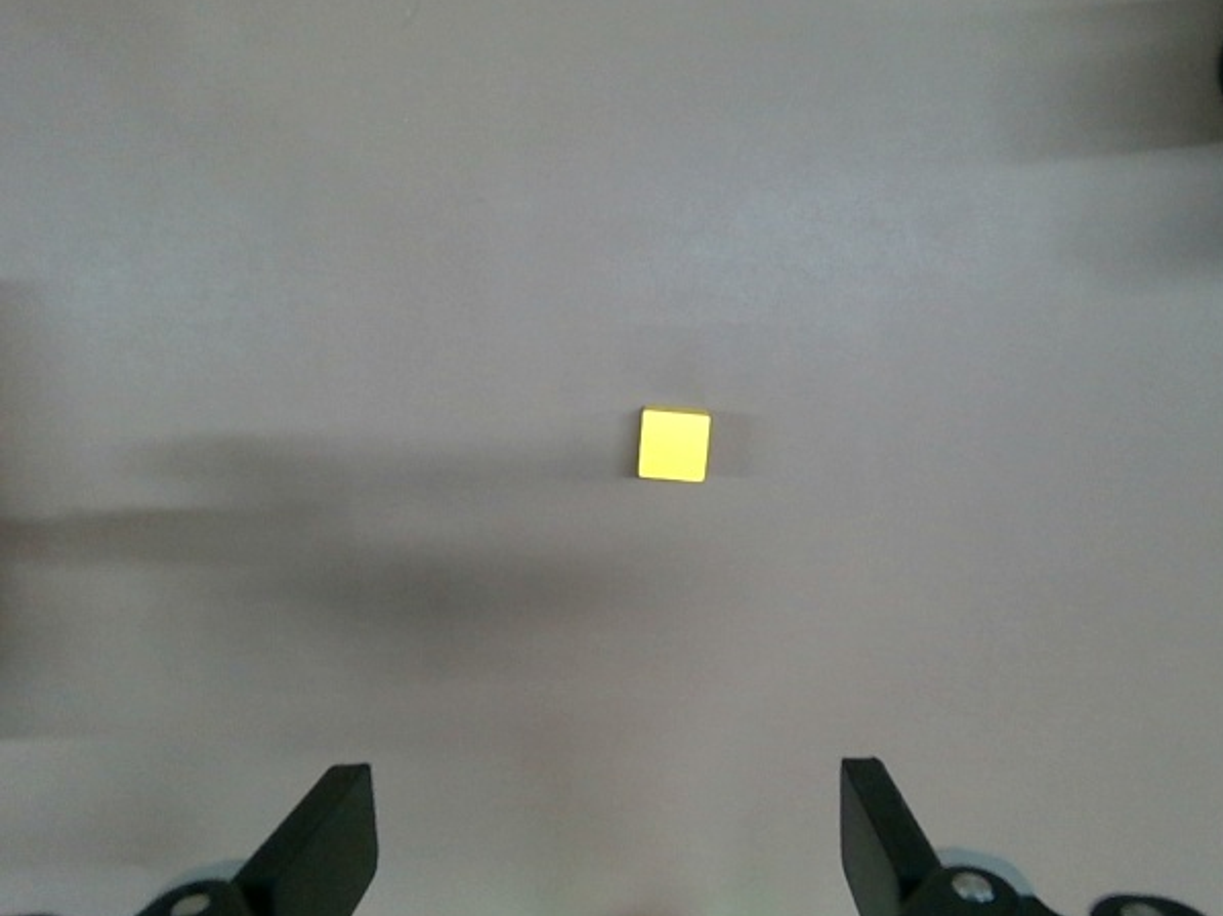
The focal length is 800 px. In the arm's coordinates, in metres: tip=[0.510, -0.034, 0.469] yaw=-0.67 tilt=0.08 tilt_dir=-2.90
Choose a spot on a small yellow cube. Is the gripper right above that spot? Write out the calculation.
Small yellow cube: pixel (677, 433)
Going straight down, the gripper lands at: (667, 466)
Offset right in the image ≈ 0.006 m
Offset up in the image ≈ 0.024 m
Image right, in the arm's axes = (cos(yaw), sin(yaw)) = (cos(-0.67), sin(-0.67)) = (0.784, -0.621)
Image up, in the arm's axes = (-sin(yaw), cos(yaw)) = (0.621, 0.784)
Move = offset right * image right + offset up * image up = 0.006 * (0.784, -0.621) + 0.024 * (0.621, 0.784) = (0.020, 0.015) m
New position = tip + move = (0.510, -0.034) + (0.020, 0.015) = (0.530, -0.019) m
Distance to move = sqrt(0.020^2 + 0.015^2) = 0.025 m
Lined up (within 0.02 m)? 0.025 >= 0.02, so no
